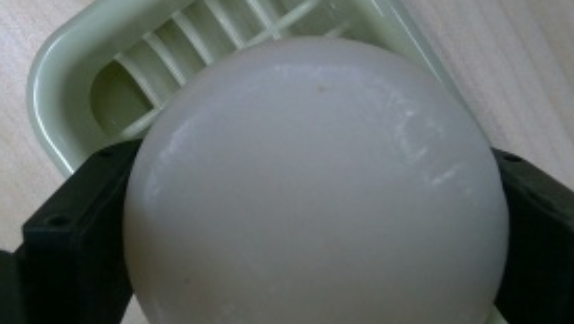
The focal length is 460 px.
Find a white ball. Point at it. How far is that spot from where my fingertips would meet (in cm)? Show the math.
Where the fingertips would meet: pixel (291, 161), depth: about 11.2 cm
White ball: pixel (316, 221), depth: about 7.1 cm
Ahead = object depth - fingertip depth = 7.1 - 11.2 = -4.1 cm
Right of the fingertips: about 0.1 cm
Down from the fingertips: about 0.7 cm
Total distance = sqrt(ahead^2 + right^2 + down^2) = sqrt((-4.1)^2 + 0.1^2 + 0.7^2) = 4.2 cm
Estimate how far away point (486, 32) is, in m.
0.131
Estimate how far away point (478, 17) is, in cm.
13.0
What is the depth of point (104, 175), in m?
0.081
